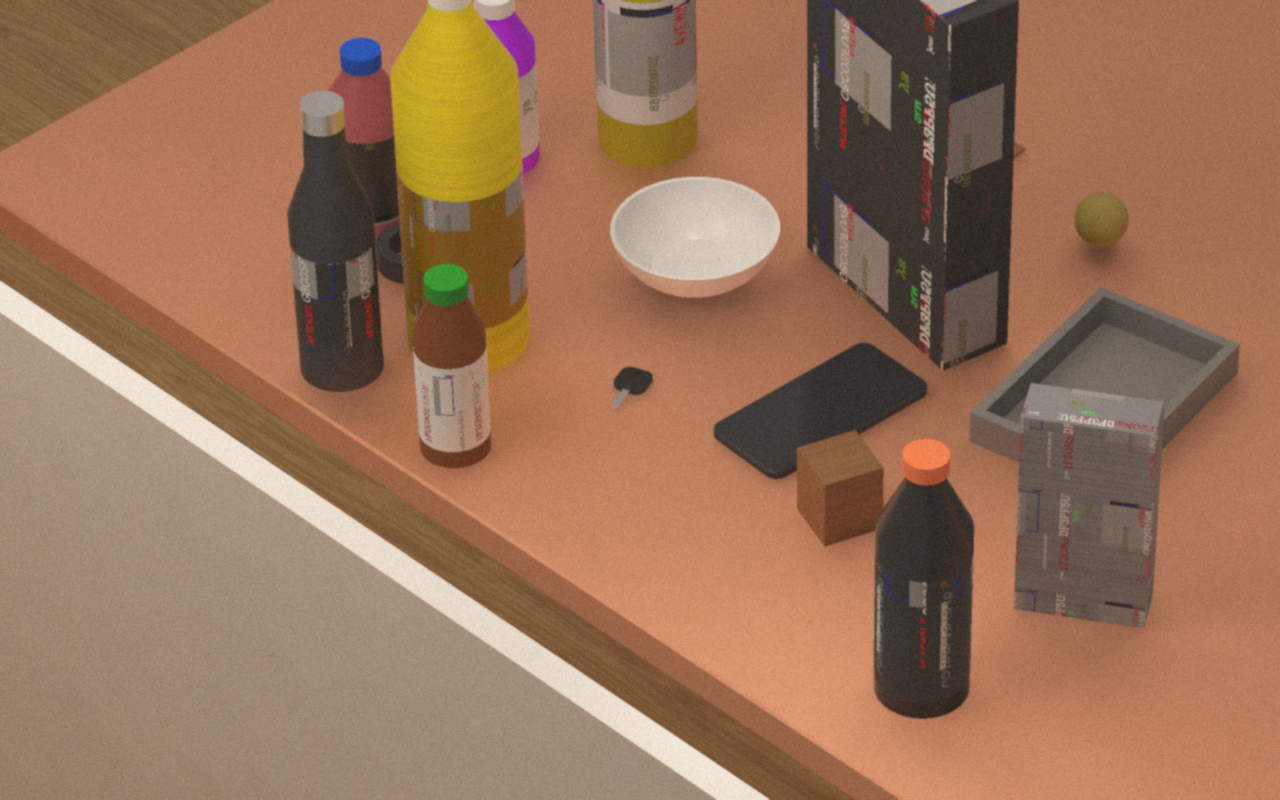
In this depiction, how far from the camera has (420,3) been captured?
12.565 ft

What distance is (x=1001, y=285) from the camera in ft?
11.30

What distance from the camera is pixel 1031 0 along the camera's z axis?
381.5cm

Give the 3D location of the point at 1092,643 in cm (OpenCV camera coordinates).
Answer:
(30.1, 16.2, 323.8)

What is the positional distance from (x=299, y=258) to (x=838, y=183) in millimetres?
397

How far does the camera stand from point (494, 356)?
136.43 inches

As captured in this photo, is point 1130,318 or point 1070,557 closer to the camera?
point 1070,557

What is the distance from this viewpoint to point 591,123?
3.70m

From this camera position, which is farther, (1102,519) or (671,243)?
(671,243)

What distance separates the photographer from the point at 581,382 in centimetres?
346.1

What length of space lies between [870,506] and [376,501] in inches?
53.29

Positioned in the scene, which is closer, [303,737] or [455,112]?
[303,737]

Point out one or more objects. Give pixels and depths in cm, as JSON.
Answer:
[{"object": "bottle", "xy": [923, 590], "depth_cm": 311.4}, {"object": "box", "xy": [1088, 504], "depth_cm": 319.1}]

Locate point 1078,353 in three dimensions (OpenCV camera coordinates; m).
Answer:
(0.312, -0.033, 3.470)

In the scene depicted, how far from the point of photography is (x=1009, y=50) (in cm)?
331.6

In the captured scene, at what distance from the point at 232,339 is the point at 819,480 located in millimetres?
478

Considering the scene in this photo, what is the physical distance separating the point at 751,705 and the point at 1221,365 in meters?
0.46

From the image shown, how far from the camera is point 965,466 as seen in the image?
338.1 centimetres
